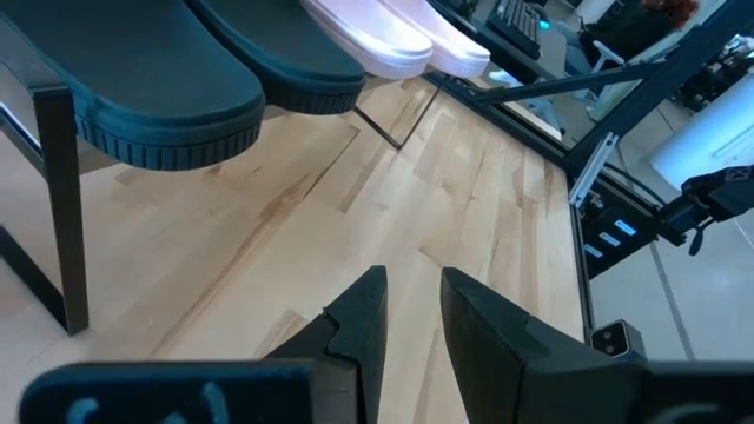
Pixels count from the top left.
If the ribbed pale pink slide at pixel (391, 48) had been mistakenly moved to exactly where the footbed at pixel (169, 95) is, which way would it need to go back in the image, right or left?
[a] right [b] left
a

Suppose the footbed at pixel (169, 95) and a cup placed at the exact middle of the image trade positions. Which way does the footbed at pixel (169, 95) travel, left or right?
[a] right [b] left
a

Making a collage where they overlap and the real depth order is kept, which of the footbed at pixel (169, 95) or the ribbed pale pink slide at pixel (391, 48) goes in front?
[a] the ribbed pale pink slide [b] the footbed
b

